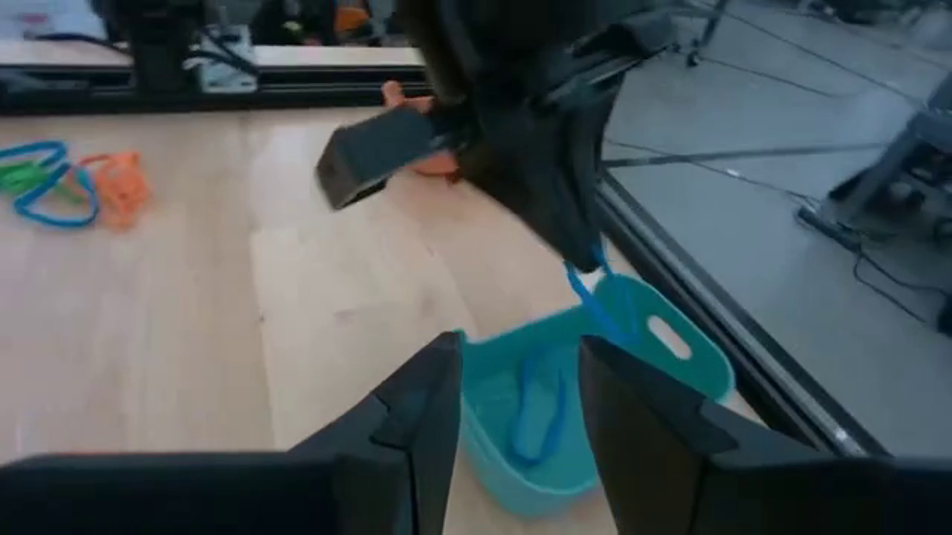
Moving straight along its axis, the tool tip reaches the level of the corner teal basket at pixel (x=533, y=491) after 6.6 centimetres.
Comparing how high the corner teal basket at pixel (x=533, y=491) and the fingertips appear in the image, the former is lower.
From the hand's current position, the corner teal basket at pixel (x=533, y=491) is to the right.
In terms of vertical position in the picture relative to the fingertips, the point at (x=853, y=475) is further down.
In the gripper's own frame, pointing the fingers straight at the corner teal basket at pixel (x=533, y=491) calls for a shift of 1.3 centimetres to the right and 10.9 centimetres down.
